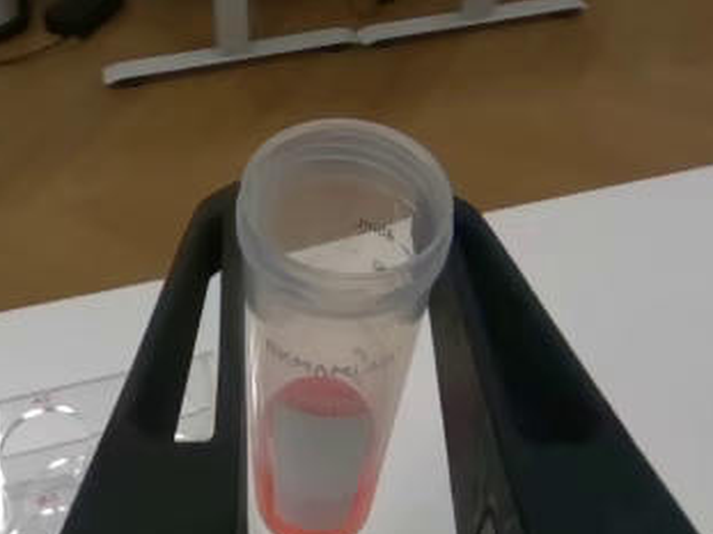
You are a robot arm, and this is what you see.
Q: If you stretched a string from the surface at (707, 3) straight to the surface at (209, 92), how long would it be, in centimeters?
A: approx 128.3 centimeters
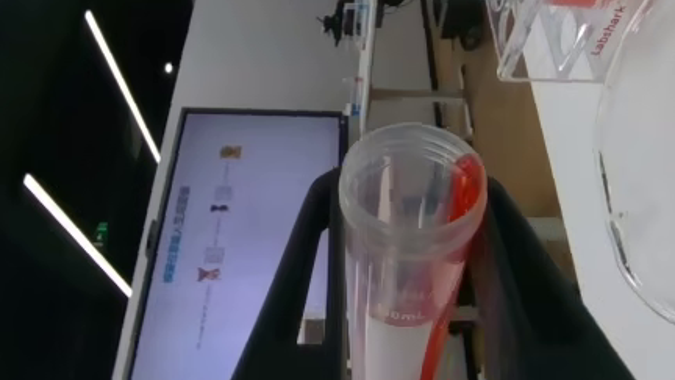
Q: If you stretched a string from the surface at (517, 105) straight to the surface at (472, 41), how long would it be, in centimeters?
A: approx 91.6 centimeters
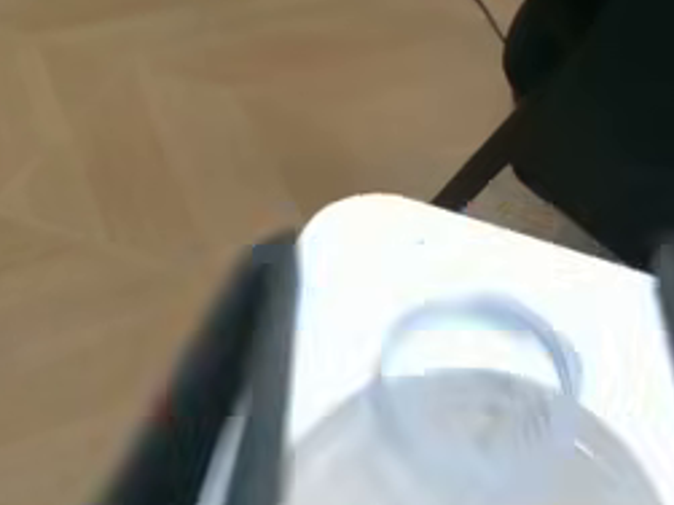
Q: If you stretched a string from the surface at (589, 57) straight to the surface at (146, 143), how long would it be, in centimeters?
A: approx 93.3 centimeters
